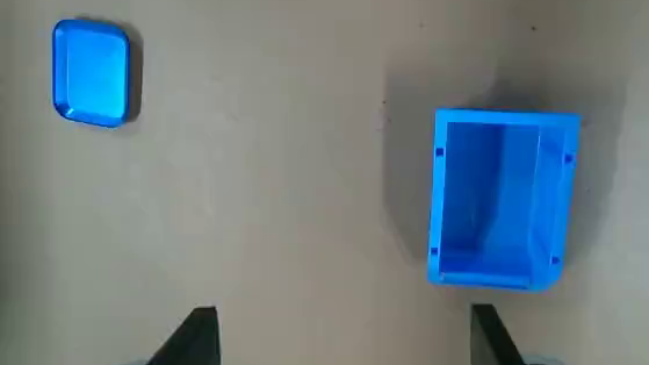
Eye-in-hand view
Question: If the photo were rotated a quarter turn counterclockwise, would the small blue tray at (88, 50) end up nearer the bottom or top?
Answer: Bottom

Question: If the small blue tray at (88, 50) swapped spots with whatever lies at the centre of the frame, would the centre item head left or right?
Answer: Left

